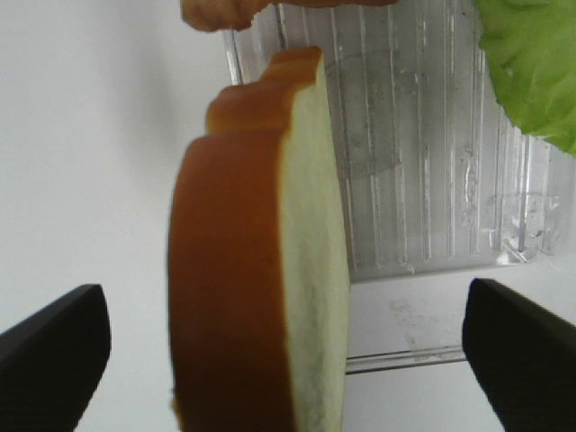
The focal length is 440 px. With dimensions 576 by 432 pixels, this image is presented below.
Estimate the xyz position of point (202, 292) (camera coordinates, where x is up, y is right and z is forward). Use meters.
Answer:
(-0.015, -0.013, 0.068)

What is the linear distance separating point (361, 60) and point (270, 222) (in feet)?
0.43

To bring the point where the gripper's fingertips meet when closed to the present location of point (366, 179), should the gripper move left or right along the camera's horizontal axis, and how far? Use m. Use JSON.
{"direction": "right", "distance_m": 0.037}

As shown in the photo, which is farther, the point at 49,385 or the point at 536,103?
the point at 536,103

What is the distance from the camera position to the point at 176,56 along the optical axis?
180 mm

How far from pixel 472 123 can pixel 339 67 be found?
63mm

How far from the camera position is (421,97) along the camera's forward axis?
0.620 feet

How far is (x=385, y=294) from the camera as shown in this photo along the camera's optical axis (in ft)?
0.73

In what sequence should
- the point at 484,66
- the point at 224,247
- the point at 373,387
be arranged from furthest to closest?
the point at 373,387 > the point at 484,66 > the point at 224,247

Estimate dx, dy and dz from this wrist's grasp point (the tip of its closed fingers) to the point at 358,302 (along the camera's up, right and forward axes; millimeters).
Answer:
(-22, 36, 102)

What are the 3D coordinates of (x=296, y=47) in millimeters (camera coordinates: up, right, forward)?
(60, 4, 180)

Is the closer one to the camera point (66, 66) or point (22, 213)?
point (66, 66)

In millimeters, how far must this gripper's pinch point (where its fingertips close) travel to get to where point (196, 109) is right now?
103

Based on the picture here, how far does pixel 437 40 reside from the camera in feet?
0.59

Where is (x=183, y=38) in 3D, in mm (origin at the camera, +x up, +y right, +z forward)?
(63, -41, 178)

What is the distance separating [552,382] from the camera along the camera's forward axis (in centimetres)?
8.7

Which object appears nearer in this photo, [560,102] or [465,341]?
[465,341]

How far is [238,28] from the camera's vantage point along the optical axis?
128mm

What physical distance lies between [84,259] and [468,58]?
19.3 cm

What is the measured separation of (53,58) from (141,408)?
0.18 m

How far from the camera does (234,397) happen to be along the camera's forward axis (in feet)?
0.23

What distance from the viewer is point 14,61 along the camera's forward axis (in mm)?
180

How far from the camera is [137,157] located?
0.639 ft

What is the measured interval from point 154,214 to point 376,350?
0.13m

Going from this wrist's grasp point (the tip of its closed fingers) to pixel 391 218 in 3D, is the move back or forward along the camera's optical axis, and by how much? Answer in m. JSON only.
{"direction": "forward", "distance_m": 0.086}

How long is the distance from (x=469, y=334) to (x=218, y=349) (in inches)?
3.14

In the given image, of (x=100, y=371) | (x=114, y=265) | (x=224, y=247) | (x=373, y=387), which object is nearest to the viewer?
(x=224, y=247)
